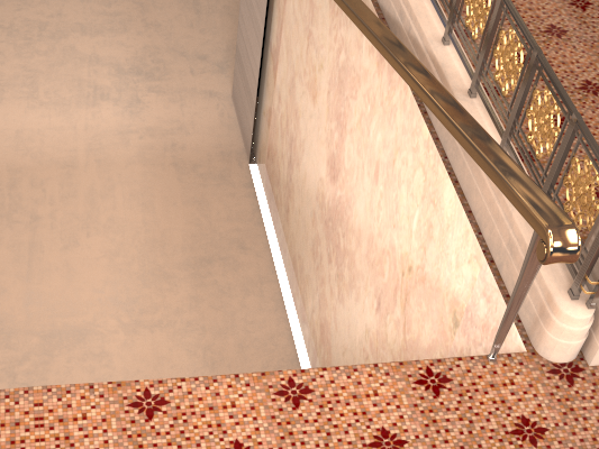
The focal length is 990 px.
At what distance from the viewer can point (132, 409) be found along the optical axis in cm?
366

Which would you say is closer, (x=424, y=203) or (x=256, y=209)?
(x=424, y=203)

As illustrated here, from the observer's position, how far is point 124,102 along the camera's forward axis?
1004 centimetres

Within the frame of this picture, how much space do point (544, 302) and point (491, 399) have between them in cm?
46

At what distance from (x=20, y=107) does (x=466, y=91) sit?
5.97 meters

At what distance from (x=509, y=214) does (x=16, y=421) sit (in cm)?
226

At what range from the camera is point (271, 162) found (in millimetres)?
8925

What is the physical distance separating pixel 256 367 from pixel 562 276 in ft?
13.0

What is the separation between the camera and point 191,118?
32.7 ft

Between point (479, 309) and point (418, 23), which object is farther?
point (418, 23)

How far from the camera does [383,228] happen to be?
5.91 m

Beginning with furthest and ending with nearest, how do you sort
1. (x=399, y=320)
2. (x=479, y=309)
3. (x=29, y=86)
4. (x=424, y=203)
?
(x=29, y=86) > (x=399, y=320) > (x=424, y=203) > (x=479, y=309)

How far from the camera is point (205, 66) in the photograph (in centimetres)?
1064

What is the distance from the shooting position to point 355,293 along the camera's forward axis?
6.52 meters

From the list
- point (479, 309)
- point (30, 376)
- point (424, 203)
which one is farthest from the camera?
point (30, 376)

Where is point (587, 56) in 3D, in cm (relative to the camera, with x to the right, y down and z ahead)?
(159, -91, 584)

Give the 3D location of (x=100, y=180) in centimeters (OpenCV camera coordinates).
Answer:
(-182, -41, 914)

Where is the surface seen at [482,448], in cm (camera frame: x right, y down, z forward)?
(70, 85, 373)

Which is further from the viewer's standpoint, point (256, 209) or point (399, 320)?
point (256, 209)

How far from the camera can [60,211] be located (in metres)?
8.77

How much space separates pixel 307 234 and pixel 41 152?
3.04 metres

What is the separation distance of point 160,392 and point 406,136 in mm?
2351

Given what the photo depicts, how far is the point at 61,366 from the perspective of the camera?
749cm
